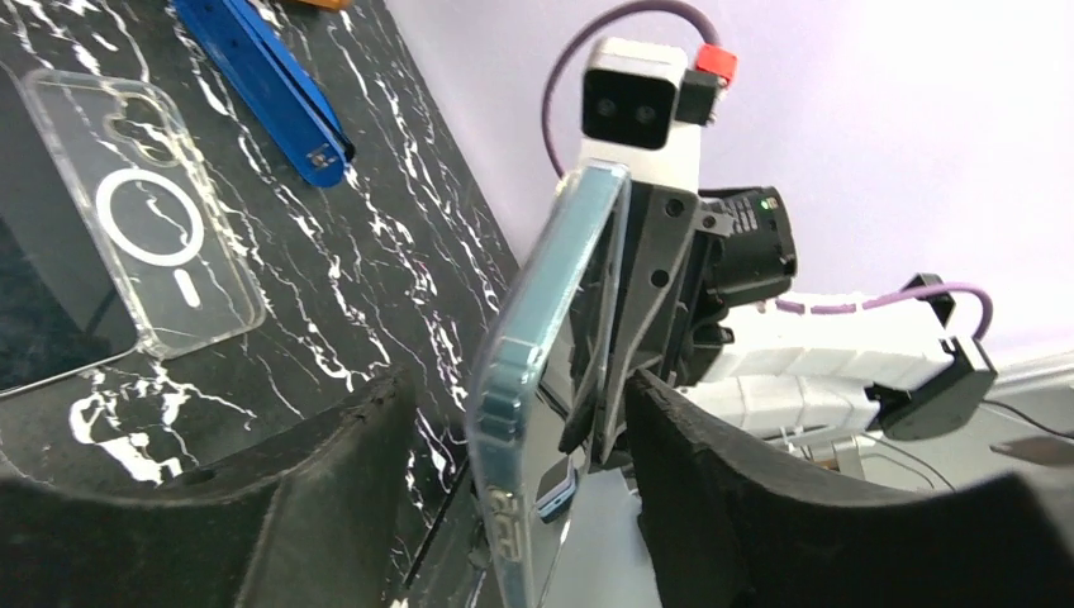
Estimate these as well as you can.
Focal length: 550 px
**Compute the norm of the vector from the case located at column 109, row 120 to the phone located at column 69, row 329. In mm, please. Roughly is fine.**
Approx. 123 mm

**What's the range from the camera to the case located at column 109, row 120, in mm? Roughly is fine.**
Approx. 291 mm

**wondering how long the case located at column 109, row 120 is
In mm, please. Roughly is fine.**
Approx. 153 mm

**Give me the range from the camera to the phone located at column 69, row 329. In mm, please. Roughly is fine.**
Approx. 241 mm

